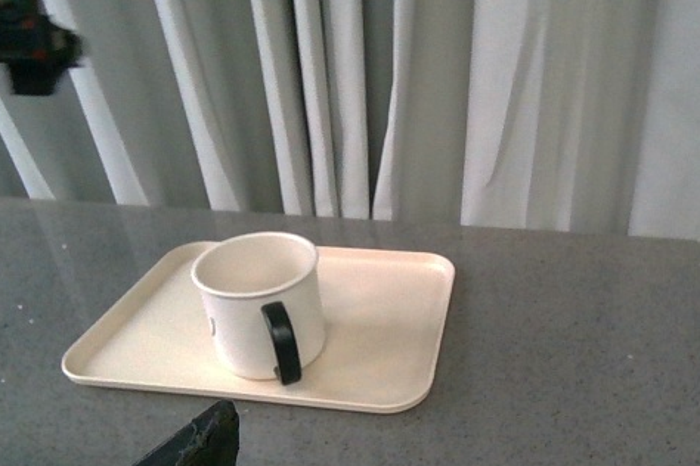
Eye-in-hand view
From fingertips to the mug @ [262, 344], what's the distance? Tell me briefly.
Looks like 36.6 cm.
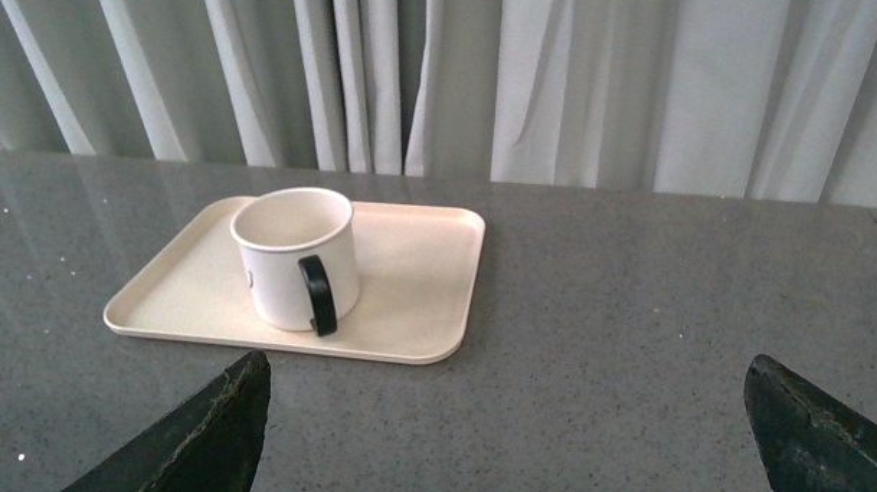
From fingertips to the mug @ [282, 281], what's the distance? Tell me briefly.
Looks like 36.1 cm.
